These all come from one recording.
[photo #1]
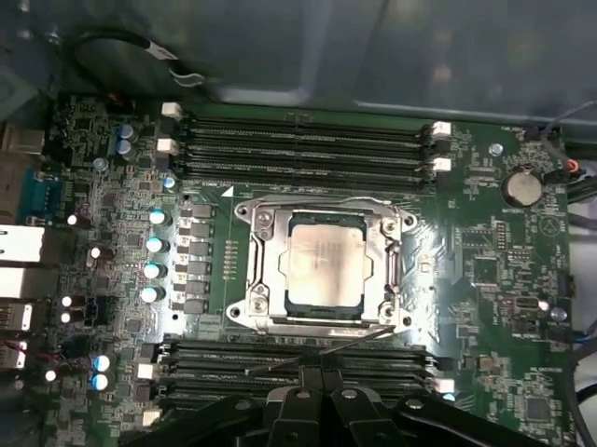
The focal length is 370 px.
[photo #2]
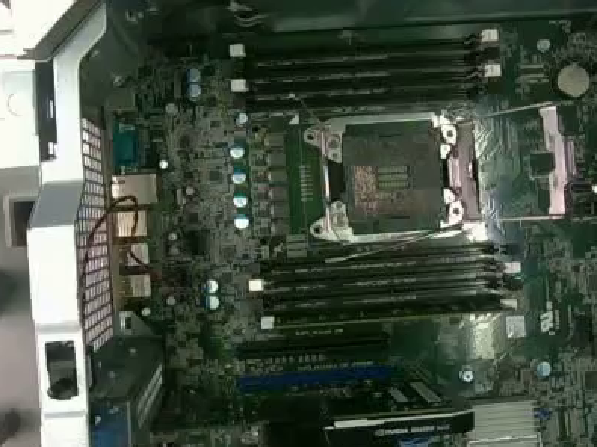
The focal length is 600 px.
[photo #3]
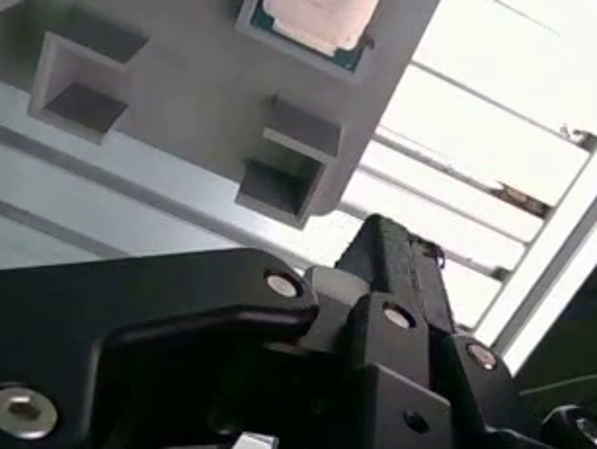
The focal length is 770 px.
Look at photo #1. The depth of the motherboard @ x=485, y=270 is 0.214 metres.
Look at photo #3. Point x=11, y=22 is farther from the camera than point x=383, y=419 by 0.267 metres.
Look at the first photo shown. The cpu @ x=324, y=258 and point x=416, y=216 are 0.062 metres apart.
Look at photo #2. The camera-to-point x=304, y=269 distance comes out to 0.361 metres.
